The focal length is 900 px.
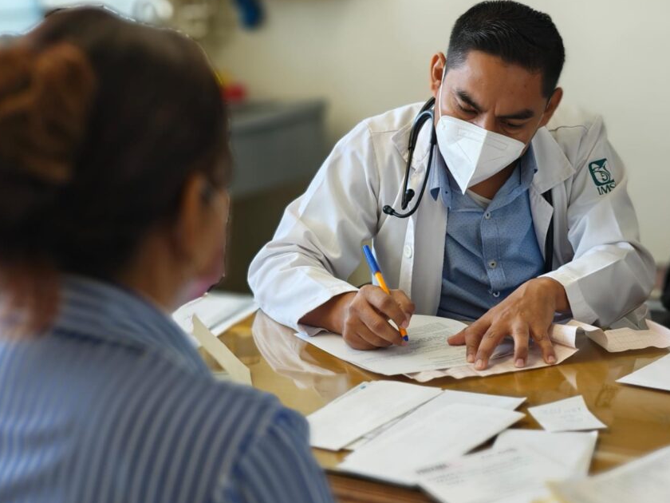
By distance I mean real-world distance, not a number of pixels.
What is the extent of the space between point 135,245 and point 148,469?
0.16 m

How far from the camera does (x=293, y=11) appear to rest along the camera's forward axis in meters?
3.48

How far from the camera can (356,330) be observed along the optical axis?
136cm

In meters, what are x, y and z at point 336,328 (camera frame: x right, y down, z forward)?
(0.00, 0.12, 1.43)

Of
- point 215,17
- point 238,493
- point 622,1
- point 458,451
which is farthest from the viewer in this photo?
point 215,17

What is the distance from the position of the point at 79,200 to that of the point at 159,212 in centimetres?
6

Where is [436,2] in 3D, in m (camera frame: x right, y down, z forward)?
(0.36, -0.88, 3.18)

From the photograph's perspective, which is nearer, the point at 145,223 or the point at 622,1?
the point at 145,223

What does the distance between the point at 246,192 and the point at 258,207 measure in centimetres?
62

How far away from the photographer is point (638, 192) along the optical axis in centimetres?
302

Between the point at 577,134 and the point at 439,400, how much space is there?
759 mm

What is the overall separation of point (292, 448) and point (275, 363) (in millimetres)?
686

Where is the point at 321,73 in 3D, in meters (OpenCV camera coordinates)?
(-0.05, -0.69, 3.50)

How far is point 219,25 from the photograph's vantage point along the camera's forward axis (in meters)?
3.62

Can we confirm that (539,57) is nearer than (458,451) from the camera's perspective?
No

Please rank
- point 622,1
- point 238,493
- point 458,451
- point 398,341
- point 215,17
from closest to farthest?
point 238,493
point 458,451
point 398,341
point 622,1
point 215,17

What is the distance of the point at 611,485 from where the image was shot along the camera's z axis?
2.94 ft

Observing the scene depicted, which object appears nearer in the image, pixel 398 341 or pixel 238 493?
pixel 238 493

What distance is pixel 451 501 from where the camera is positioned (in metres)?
0.89

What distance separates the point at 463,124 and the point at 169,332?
95 cm

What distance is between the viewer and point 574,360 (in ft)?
4.28

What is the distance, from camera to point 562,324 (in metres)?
1.38

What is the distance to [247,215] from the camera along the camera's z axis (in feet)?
12.5
